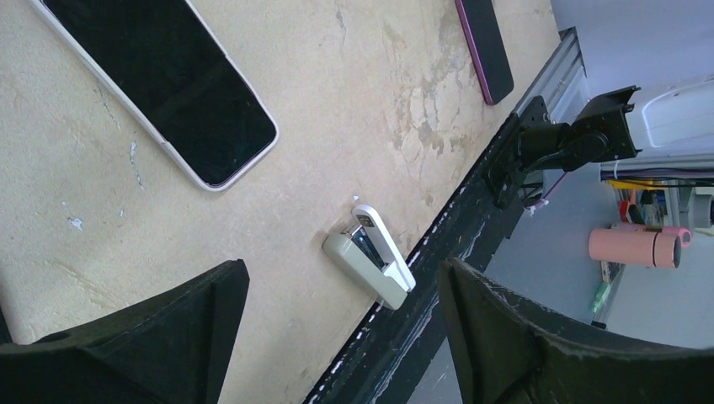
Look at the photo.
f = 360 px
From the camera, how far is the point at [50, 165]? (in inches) 7.9 in.
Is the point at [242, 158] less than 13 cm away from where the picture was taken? No.
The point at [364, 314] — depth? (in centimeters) 35.8 cm.
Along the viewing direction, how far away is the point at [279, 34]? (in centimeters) 28.6 cm.
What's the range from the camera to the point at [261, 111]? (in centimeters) 26.7 cm.
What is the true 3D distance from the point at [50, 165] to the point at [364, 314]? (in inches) 10.7 in.
